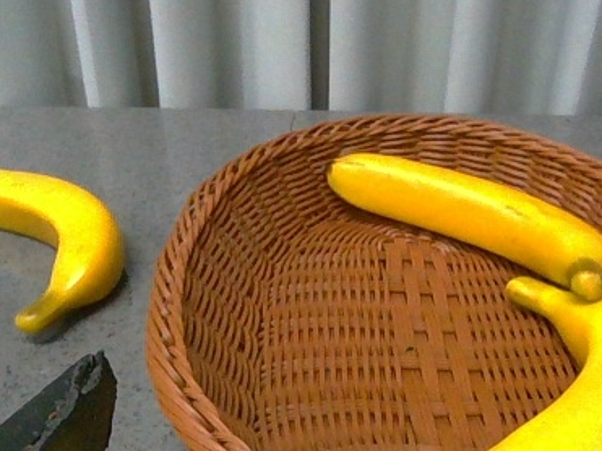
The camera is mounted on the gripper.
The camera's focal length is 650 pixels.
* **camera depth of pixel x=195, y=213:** 13.3 in
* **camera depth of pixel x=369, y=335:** 13.2 in
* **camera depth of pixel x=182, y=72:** 25.3 in
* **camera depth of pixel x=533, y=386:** 12.0 in
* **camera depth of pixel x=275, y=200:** 15.9 in
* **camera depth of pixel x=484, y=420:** 11.3 in
